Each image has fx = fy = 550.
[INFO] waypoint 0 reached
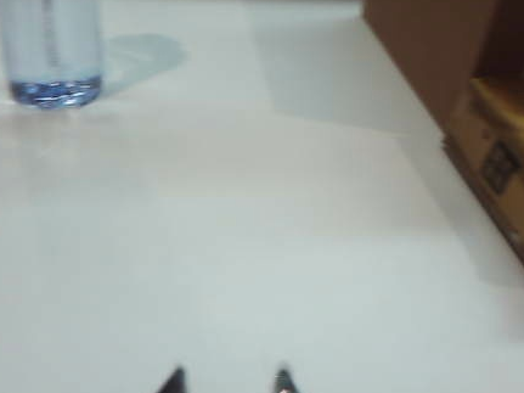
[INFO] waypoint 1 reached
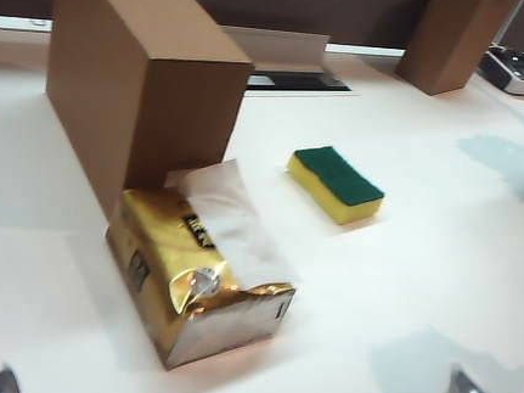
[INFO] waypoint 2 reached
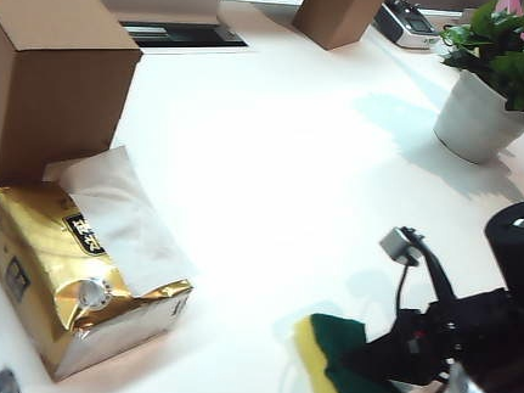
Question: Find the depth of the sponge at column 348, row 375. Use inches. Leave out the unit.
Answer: 19

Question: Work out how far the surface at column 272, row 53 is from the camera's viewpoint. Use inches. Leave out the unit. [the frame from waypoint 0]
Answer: 19

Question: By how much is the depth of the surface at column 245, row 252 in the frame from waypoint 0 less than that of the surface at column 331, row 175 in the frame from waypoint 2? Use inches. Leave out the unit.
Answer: 17

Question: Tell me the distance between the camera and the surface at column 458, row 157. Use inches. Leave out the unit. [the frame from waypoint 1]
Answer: 35

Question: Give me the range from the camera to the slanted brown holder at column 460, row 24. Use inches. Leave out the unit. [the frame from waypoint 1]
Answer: 39

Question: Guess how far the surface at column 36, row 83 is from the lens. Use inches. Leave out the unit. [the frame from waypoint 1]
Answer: 25

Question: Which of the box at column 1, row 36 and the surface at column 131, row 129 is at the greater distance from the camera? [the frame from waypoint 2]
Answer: surface at column 131, row 129

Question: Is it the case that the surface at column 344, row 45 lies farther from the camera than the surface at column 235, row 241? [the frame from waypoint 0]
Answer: Yes

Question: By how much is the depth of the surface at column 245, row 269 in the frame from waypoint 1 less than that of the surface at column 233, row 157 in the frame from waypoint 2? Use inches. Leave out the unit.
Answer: 10

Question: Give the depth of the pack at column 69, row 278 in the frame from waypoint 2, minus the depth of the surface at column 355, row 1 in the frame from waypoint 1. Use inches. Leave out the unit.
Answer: -24

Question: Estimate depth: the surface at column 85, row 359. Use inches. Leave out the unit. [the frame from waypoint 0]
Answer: 9

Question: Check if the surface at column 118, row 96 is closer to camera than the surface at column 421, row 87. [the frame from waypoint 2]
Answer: Yes

